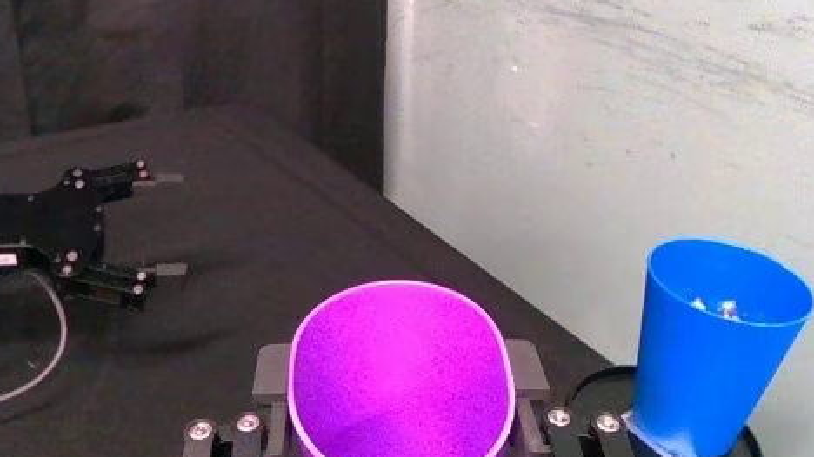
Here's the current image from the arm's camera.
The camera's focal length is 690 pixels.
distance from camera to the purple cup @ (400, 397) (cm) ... 17
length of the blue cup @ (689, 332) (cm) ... 10
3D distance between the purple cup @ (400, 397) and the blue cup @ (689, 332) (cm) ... 16
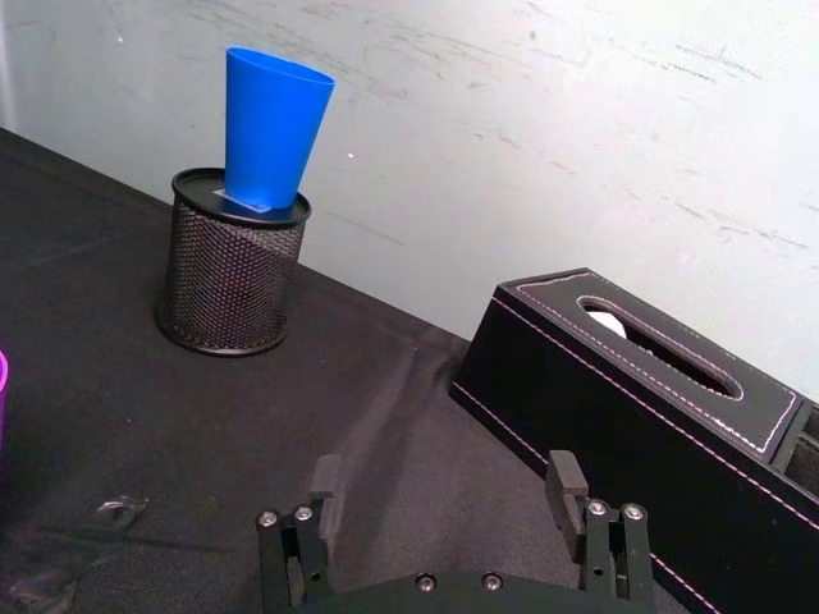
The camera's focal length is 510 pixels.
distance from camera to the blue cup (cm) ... 27
